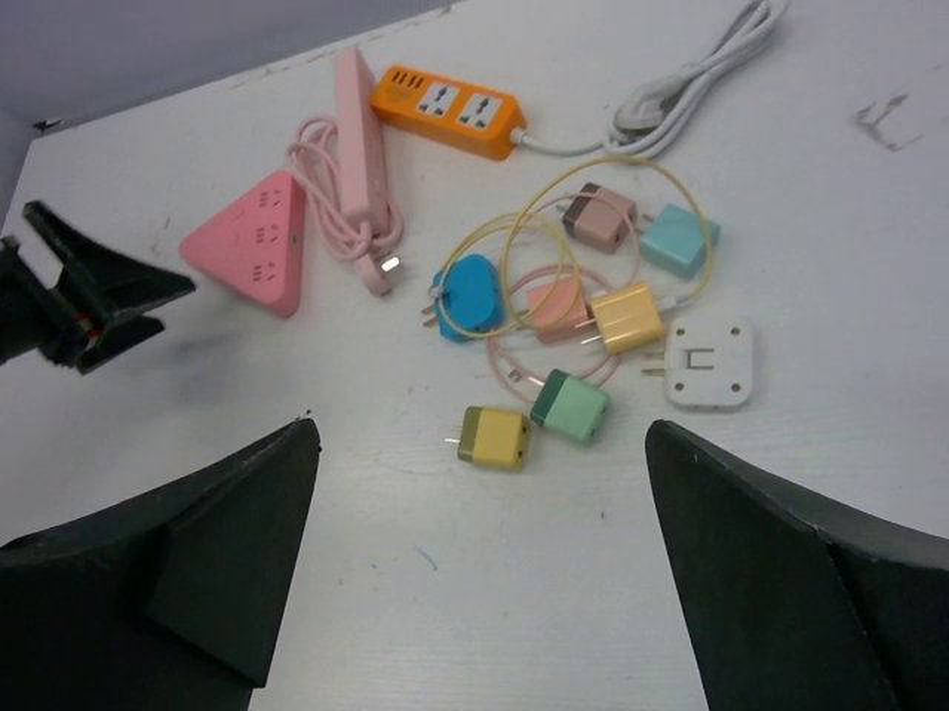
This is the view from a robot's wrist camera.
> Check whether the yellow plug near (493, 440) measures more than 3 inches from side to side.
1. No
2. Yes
1.
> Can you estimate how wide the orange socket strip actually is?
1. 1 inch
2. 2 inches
2.
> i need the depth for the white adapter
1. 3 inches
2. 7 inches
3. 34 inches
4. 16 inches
4.
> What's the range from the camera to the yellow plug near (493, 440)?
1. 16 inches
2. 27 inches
1.
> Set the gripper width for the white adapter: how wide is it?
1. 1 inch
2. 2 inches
2.
